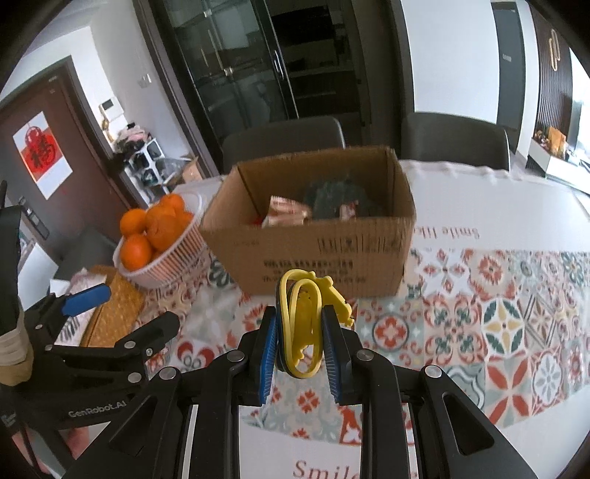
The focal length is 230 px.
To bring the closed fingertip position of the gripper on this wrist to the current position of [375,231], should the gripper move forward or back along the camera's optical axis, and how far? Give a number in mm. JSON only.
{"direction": "forward", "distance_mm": 69}

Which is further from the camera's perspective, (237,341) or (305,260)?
(237,341)

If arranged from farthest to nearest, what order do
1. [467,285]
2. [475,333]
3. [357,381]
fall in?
[467,285]
[475,333]
[357,381]

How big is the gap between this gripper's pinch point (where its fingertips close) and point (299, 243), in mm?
110

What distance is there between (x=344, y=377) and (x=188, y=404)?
2.18 inches

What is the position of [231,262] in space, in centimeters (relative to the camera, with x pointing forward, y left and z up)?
(28.0, 8.5, -1.1)

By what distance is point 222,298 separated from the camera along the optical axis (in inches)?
14.33

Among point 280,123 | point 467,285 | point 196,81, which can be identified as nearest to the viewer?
point 467,285

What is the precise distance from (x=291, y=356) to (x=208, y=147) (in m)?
1.865

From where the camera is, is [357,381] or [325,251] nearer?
[357,381]

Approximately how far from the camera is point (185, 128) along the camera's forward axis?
1348mm

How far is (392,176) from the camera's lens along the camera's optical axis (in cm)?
27.5

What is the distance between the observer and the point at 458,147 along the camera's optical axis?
1.545 feet

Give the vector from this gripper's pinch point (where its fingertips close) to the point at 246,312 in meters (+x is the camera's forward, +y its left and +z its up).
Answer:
(0.207, 0.080, -0.054)

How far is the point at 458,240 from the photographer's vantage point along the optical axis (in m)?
0.325

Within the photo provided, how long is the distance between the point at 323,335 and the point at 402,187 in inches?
7.70

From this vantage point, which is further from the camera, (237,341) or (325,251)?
(237,341)

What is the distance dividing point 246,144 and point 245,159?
0.156ft

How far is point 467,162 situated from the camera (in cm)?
47.5

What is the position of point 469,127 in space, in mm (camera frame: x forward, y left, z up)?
(436, -492, 362)

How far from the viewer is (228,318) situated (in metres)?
0.336

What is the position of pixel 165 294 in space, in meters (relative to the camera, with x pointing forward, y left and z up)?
(0.400, 0.270, -0.082)

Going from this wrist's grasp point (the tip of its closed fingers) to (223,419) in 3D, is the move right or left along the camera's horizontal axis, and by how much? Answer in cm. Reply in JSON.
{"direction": "left", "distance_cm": 2.1}

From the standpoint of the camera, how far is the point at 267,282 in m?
0.306

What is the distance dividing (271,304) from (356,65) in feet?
4.999

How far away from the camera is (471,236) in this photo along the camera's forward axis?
32.3cm

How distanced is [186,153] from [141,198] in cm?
60.2
